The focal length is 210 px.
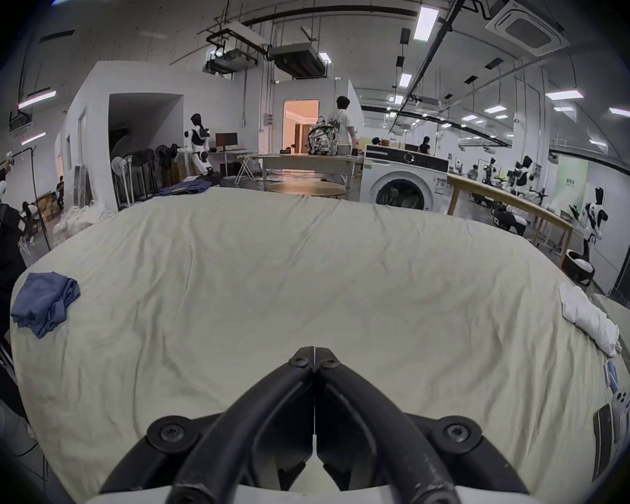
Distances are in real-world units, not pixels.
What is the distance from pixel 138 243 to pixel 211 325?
401 mm

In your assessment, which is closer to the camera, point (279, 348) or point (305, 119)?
point (279, 348)

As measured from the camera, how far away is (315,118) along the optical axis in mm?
5679

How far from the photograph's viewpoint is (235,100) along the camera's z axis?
186.76 inches

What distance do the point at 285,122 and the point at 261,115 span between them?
0.96 meters

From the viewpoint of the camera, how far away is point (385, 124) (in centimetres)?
642.4

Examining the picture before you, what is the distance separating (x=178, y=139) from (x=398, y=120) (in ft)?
22.98

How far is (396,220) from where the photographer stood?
65.6 cm

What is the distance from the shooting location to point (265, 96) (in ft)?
16.07

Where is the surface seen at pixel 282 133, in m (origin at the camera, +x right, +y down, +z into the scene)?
(-1.021, -3.778, 5.781)

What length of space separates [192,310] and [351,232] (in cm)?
41.8

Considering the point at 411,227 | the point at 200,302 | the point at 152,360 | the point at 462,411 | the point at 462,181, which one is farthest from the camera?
the point at 462,181

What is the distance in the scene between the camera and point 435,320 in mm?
273

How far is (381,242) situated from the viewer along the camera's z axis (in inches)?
19.62

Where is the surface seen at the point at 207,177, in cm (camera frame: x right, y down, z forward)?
(-192.7, -135.3, 322.0)

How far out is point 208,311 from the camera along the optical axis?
0.27m

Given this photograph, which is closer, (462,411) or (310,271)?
(462,411)

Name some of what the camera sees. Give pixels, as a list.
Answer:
- white garment (590, 321)
